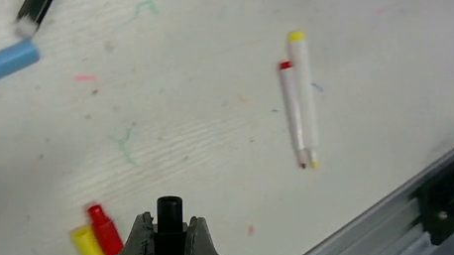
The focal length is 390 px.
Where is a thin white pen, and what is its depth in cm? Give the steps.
Position in the image: (286, 69)
Endpoints: (286, 62), (304, 168)
Span in the image = sqrt((304 - 286)^2 + (168 - 62)^2) = 108 px
True span: about 8.8 cm
Distance = focal length * true span / span in the image = 390 * 8.8 / 108 = 31.8 cm
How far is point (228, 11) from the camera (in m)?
0.279
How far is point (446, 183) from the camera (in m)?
0.403
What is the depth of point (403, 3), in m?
0.370
